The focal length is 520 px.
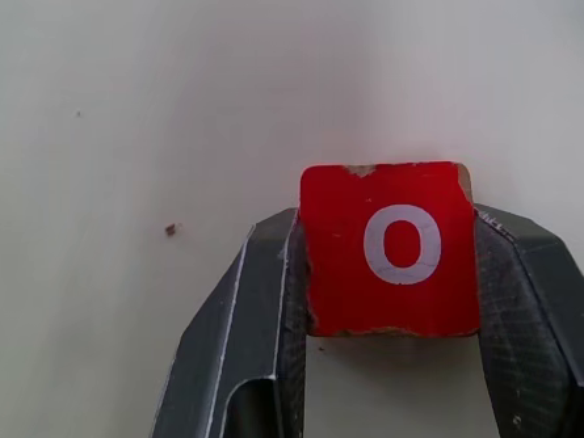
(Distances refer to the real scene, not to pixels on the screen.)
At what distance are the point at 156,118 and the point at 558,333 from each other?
0.318ft

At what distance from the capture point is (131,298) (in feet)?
0.37

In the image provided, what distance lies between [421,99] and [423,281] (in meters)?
0.05

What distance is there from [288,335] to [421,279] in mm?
34

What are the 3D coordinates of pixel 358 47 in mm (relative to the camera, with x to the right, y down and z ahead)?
(16, -42, 123)

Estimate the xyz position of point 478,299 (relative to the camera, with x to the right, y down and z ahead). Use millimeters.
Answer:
(32, 14, 90)

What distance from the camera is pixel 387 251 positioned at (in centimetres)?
9.5

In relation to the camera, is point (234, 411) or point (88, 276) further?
point (88, 276)

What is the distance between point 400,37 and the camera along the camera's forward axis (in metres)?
0.12

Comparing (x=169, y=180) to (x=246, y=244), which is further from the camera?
(x=169, y=180)

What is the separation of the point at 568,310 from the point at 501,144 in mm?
56

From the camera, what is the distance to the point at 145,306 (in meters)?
0.11

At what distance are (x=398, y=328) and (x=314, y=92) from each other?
0.06 metres

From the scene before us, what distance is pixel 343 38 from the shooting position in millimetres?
125

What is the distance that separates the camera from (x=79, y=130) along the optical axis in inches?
4.92

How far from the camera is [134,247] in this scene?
0.12 metres

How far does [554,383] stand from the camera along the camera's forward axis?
6.2cm

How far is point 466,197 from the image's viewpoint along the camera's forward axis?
0.10 m

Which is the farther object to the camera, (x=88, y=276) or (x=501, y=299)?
(x=88, y=276)

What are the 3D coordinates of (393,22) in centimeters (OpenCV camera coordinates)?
(2.5, -4.8, 12.5)

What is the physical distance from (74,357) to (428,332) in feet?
0.24
